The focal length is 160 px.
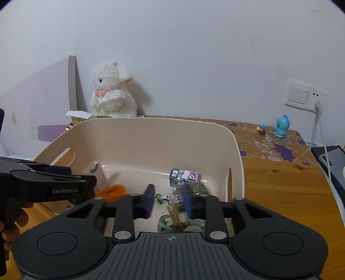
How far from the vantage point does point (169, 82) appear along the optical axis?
486 mm

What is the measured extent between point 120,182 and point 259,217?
278mm

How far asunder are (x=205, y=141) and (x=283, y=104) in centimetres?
37.7

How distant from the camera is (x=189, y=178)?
10.80 inches

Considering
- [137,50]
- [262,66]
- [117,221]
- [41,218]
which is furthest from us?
[137,50]

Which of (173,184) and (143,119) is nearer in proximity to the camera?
(143,119)

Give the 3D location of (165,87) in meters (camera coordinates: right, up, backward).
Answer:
(-0.024, 0.209, -0.500)

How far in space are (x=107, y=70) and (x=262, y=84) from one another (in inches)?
18.49

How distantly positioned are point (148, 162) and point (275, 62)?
0.457 meters

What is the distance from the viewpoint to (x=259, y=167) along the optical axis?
31.8cm

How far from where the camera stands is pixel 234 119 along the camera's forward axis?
502 millimetres

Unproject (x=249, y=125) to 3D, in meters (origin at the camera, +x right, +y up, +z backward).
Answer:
(0.250, 0.082, -0.473)

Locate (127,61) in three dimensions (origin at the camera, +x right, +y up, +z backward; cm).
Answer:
(-15.2, 30.4, -47.1)

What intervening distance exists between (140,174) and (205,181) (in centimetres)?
13.0

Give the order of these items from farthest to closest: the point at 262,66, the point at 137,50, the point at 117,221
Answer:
1. the point at 137,50
2. the point at 262,66
3. the point at 117,221

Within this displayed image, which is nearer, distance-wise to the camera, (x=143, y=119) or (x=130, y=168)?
(x=143, y=119)

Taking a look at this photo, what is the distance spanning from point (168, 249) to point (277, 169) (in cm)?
35.1

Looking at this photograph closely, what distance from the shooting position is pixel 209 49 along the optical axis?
0.392m

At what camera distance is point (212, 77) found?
442 mm

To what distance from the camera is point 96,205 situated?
7.9 centimetres

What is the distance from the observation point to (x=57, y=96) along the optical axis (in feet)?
1.731

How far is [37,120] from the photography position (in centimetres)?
62.3

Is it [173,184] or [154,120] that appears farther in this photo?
[173,184]
